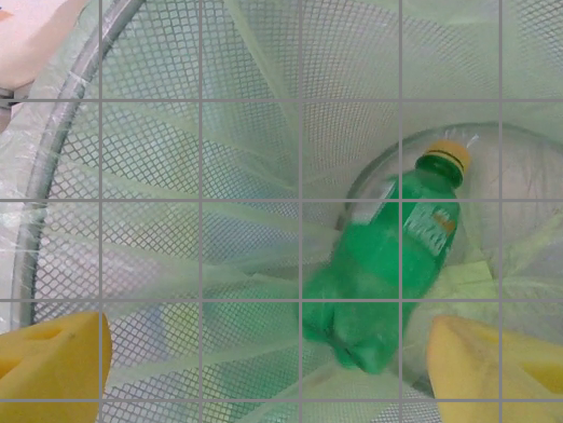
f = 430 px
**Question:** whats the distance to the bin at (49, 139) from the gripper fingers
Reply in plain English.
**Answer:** Measured at the fingertips, my distance to the bin at (49, 139) is 4.6 in.

